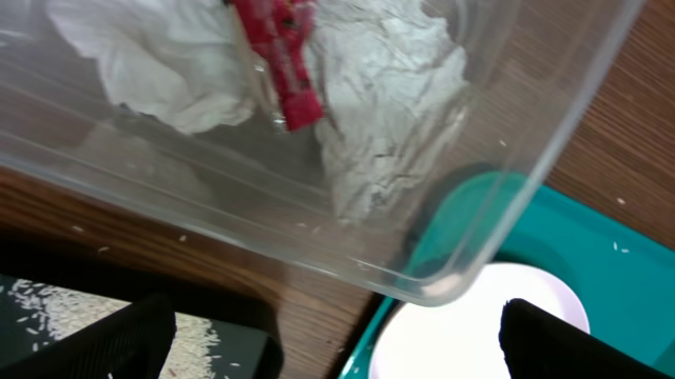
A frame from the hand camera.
Point column 513, row 262: how much farther than point column 307, row 92? About 111 mm
What distance separates the red-and-silver wrapper at column 285, row 58 from the camera? About 169 mm
how far behind point column 206, row 53, depth-wise, is point column 301, row 181? About 50 mm
Is point column 479, row 222 located more distant from the camera compared to point column 200, row 52? Yes or no? No
depth from camera for point column 296, row 101 About 166 mm
What's the straight distance from point column 301, row 181 over to the red-and-silver wrapper at column 285, row 58? About 92 mm
